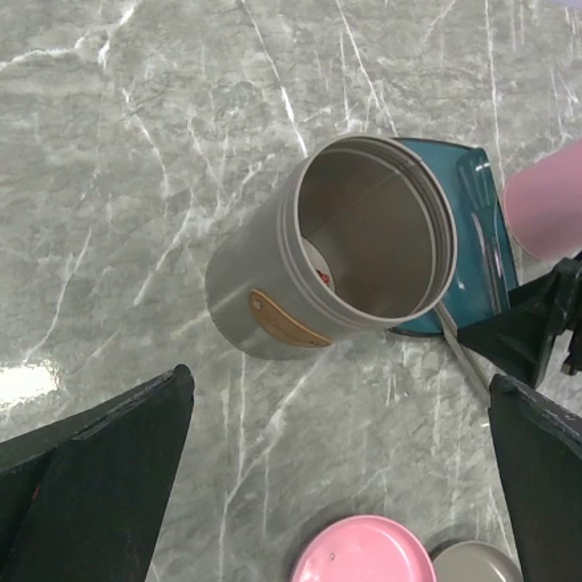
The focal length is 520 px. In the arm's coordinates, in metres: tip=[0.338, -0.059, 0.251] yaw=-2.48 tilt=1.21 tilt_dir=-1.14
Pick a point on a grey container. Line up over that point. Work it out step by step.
Grey container: pixel (363, 213)
Going straight down, the gripper lands at: (169, 428)
Offset right in the picture ≈ 0.094 m
Offset up in the picture ≈ 0.144 m
Picture right, in the arm's axes = (cos(yaw), sin(yaw)) = (cos(-2.48), sin(-2.48)) = (-0.789, -0.614)
Picture up, in the arm's axes = (-sin(yaw), cos(yaw)) = (0.614, -0.789)
Move = offset right × picture right + offset up × picture up = 0.094 × (-0.789, -0.614) + 0.144 × (0.614, -0.789) = (0.014, -0.171) m
Goal = tip + move = (0.338, -0.059) + (0.014, -0.171) = (0.352, -0.230) m
Length of the move = √(0.014² + (-0.171)²) = 0.172 m
Lined up to begin with (within 0.02 m)? 0.172 ≥ 0.02, so no
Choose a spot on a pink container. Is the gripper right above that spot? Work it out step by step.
Pink container: pixel (554, 206)
Going straight down, the gripper lands at: (169, 428)
Offset right in the picture ≈ 0.332 m
Offset up in the picture ≈ 0.227 m
Picture right, in the arm's axes = (cos(yaw), sin(yaw)) = (cos(-2.48), sin(-2.48)) = (-0.789, -0.614)
Picture up, in the arm's axes = (-sin(yaw), cos(yaw)) = (0.614, -0.789)
Move = offset right × picture right + offset up × picture up = 0.332 × (-0.789, -0.614) + 0.227 × (0.614, -0.789) = (-0.123, -0.383) m
Goal = tip + move = (0.338, -0.059) + (-0.123, -0.383) = (0.215, -0.442) m
Length of the move = √((-0.123)² + (-0.383)²) = 0.402 m
Lined up (within 0.02 m)? 0.402 ≥ 0.02, so no
